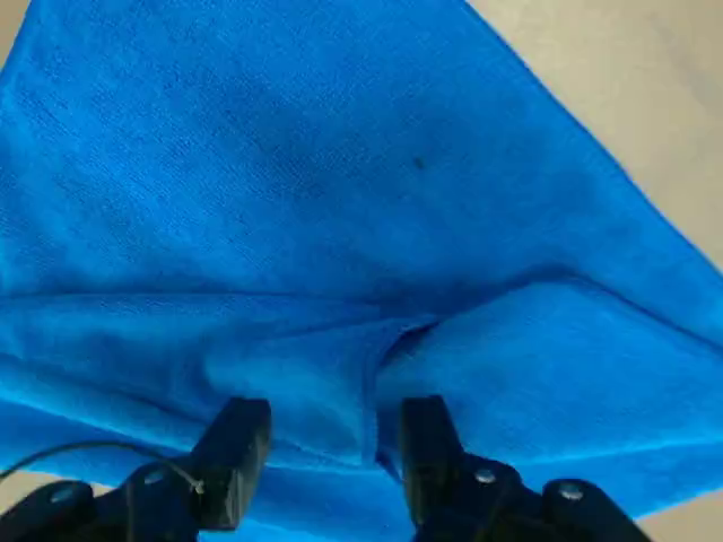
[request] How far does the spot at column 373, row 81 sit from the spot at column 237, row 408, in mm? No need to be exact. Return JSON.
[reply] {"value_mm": 124}
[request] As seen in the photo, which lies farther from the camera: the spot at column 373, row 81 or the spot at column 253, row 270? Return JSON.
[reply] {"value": "spot at column 253, row 270"}
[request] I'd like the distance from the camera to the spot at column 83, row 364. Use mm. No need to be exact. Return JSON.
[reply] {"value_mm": 225}
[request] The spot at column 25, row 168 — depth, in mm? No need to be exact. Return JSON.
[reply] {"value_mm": 201}
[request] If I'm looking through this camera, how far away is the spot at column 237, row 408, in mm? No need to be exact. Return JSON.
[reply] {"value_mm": 130}
